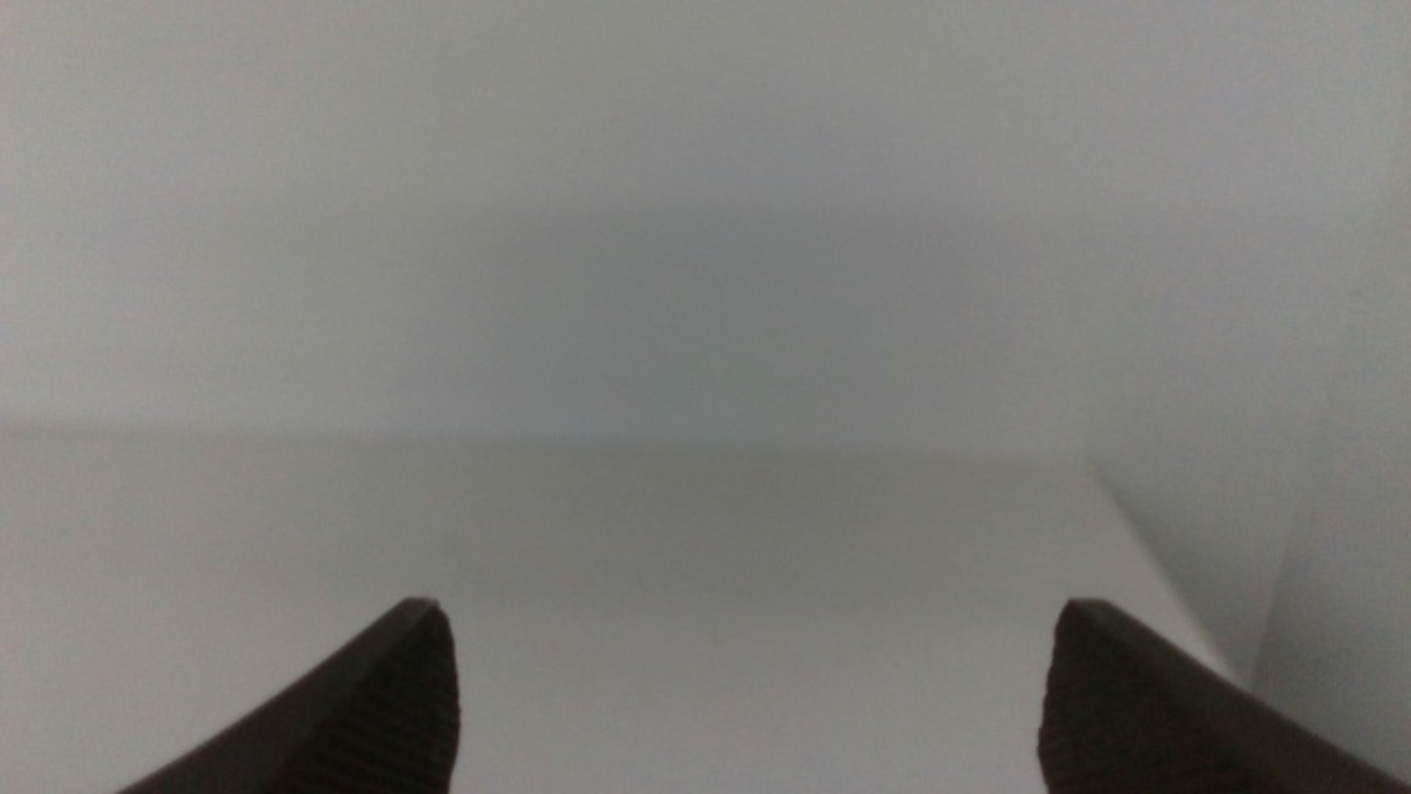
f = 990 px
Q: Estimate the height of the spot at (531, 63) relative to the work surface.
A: Roughly 254 mm.
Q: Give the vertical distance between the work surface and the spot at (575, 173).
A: Roughly 190 mm.
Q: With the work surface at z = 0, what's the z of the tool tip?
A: Roughly 210 mm.
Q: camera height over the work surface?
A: Roughly 284 mm.
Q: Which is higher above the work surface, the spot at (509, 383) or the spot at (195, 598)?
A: The spot at (509, 383).
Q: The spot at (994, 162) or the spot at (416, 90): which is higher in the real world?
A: The spot at (416, 90).
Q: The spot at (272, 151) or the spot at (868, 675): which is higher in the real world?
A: The spot at (272, 151).
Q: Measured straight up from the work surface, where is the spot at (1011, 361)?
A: Roughly 72 mm.
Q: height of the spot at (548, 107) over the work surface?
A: Roughly 229 mm.
